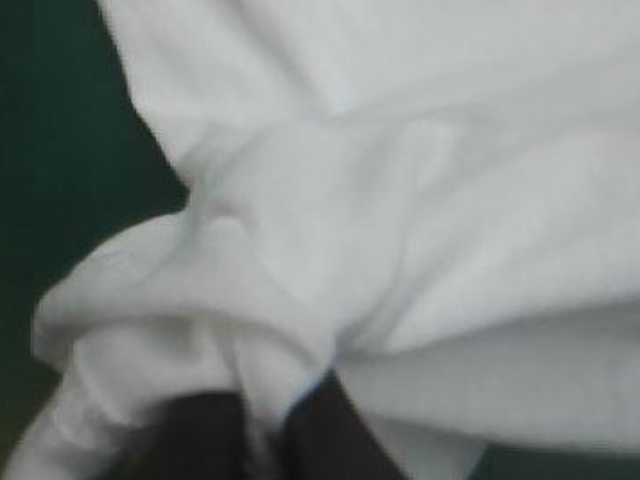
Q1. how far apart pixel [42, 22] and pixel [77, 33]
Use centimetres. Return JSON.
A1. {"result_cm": 1.1}

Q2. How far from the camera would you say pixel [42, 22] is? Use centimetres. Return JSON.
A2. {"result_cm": 22.9}

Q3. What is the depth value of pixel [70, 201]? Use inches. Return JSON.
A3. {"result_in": 8.9}

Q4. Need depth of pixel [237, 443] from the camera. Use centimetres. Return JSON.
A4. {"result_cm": 9.4}

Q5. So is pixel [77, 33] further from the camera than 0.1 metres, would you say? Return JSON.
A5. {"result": true}

